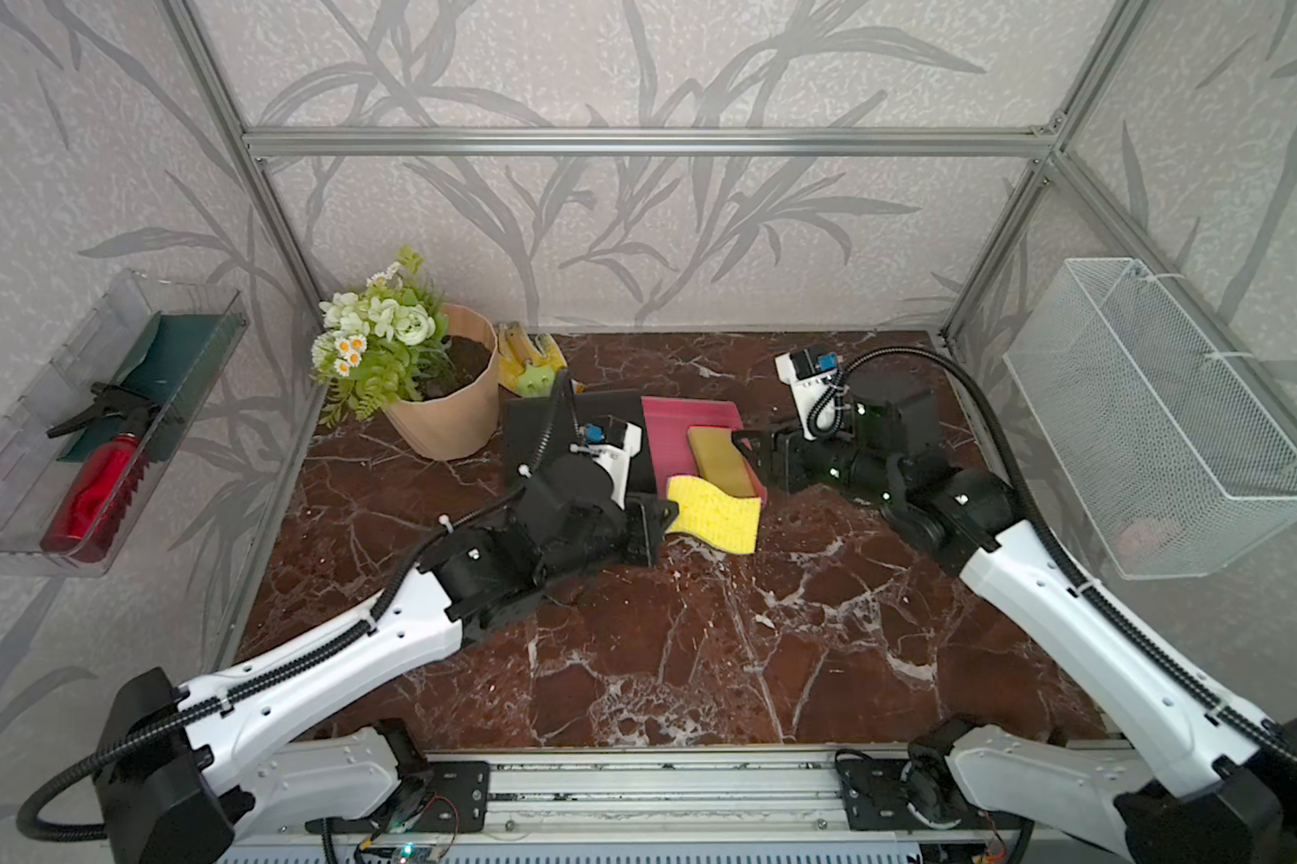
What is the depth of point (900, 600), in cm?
90.4
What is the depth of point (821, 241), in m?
1.124
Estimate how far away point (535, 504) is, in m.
0.529
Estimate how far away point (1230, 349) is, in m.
0.700
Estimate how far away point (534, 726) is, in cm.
80.2
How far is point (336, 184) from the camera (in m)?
1.030
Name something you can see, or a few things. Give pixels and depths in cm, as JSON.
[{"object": "white wire mesh basket", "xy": [1193, 483], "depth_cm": 61.9}, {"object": "green white artificial flowers", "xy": [375, 341], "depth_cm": 81.3}, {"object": "dark green trowel", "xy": [178, 350], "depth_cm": 76.0}]
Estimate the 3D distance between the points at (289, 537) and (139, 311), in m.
0.372
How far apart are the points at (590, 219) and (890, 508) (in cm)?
71.3
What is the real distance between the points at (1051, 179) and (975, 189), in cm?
10.6
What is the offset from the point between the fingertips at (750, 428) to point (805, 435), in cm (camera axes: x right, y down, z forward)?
3.5, 0.1, -9.9
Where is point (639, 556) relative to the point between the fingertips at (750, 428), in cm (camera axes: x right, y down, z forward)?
-13.2, 11.6, -12.4
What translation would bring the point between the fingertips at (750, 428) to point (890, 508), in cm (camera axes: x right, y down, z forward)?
7.7, 5.6, -20.0
